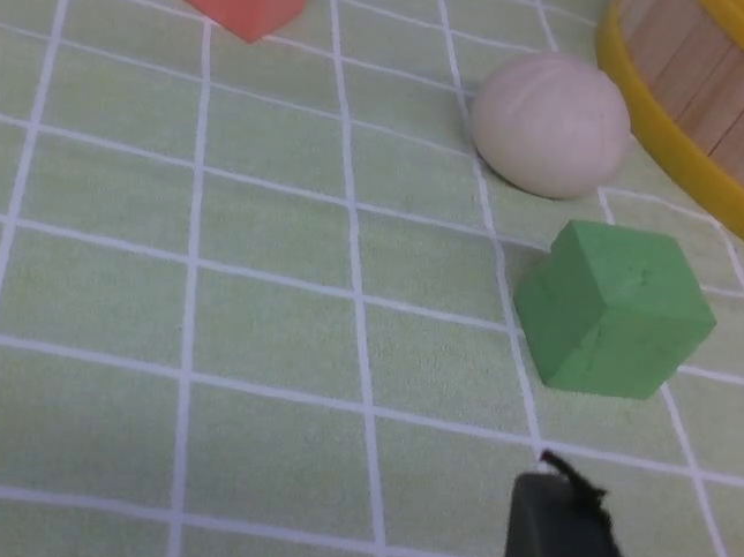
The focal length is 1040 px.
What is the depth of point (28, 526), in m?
0.21
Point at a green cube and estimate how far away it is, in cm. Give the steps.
Pixel: (616, 318)
Endpoints: (515, 297), (714, 325)
Size in pixels = √((714 - 515)² + (325 - 297)²) = 201 px
Physical size ≈ 5.6 cm
Distance from the camera = focal length × physical size / size in pixels = 1040 × 5.6 / 201 = 29.0 cm
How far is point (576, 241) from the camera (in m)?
0.29
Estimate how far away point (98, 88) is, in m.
0.32
